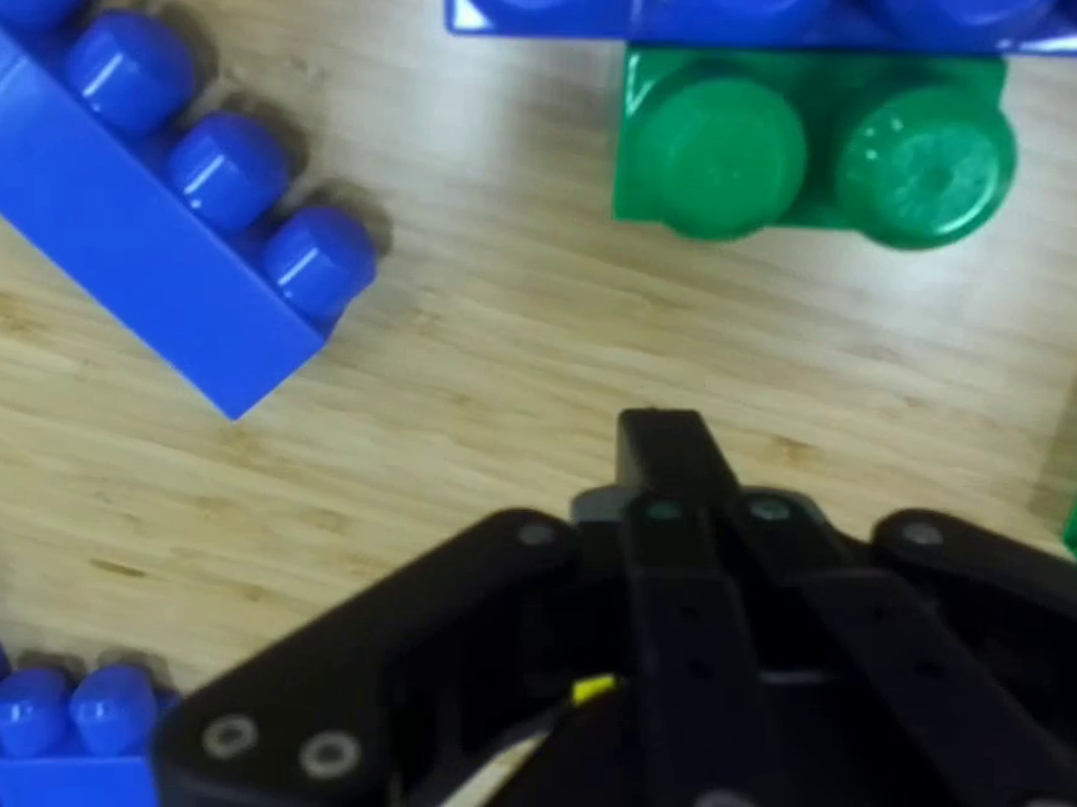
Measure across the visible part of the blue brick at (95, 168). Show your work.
Physical size ≈ 5.9 cm
Opposite edges: (29, 240), (191, 66)
Size in pixels = sqrt((191 - 29)^2 + (240 - 66)^2) = 238 px
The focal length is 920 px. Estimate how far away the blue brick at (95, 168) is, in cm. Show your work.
Distance = focal length * physical size / size in pixels = 920 * 5.9 / 238 = 22.8 cm
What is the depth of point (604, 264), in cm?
25.2
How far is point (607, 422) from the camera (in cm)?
27.4
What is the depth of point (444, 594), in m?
0.106
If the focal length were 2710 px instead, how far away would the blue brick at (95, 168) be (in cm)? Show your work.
Distance = focal length * physical size / size in pixels = 2710 * 5.9 / 238 = 67.2 cm
